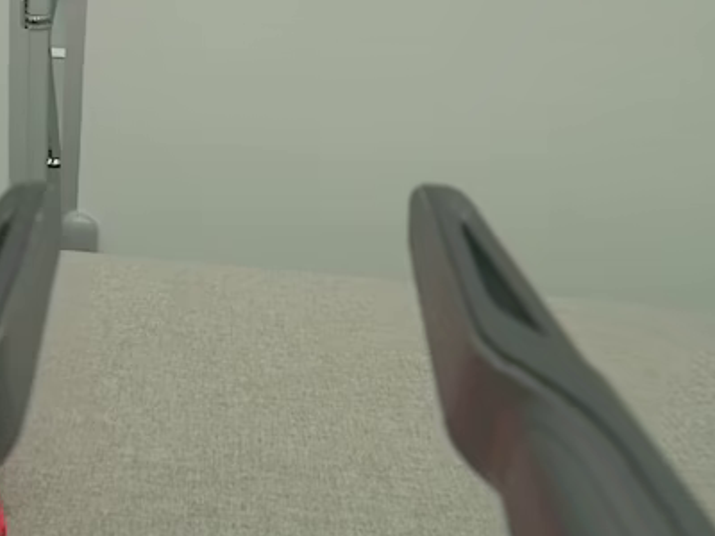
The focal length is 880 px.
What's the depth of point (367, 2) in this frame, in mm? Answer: 704mm.
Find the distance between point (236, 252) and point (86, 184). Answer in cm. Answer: 15cm.
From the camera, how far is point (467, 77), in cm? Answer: 74cm.
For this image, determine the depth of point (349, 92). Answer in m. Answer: 0.74m.
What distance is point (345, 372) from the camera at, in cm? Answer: 41cm.
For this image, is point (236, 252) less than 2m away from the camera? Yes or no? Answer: Yes.
